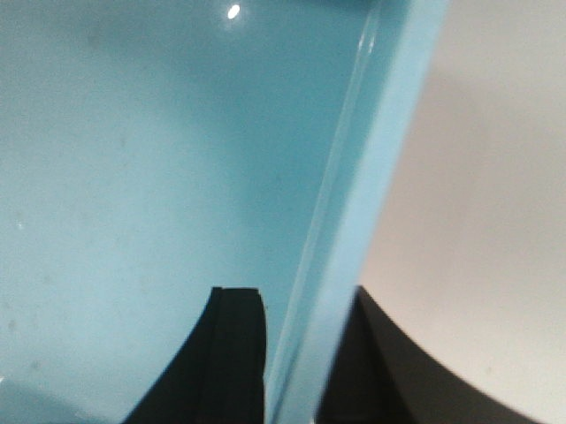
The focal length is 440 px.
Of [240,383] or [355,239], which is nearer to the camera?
[240,383]

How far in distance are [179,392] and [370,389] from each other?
0.113 ft

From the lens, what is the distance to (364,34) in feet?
0.616

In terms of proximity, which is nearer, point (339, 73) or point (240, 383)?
point (240, 383)

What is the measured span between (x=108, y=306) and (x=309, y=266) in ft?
0.317

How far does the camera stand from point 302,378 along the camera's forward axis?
0.090 meters

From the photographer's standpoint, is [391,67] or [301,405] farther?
[391,67]

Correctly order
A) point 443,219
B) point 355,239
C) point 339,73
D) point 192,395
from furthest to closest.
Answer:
point 443,219 > point 339,73 > point 355,239 > point 192,395

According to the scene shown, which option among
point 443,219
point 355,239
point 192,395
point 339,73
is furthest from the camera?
point 443,219

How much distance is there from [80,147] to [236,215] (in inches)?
3.04

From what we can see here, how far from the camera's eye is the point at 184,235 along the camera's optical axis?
0.205 m

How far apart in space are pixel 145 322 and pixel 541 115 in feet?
0.709

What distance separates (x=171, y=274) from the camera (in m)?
0.207

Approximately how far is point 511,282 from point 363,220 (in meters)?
0.123

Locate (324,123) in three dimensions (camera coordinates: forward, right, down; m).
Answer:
(0.195, 0.019, -0.034)

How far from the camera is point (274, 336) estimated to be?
211 mm

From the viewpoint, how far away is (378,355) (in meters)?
0.083

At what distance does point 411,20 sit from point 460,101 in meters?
0.116

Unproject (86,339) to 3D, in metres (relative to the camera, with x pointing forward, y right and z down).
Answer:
(0.207, -0.091, 0.066)

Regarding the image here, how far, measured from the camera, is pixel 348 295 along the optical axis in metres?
0.103

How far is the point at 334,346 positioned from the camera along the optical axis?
0.092m

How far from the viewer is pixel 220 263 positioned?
0.207m

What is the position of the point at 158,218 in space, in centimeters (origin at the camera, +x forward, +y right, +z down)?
(20.4, -5.7, 0.9)
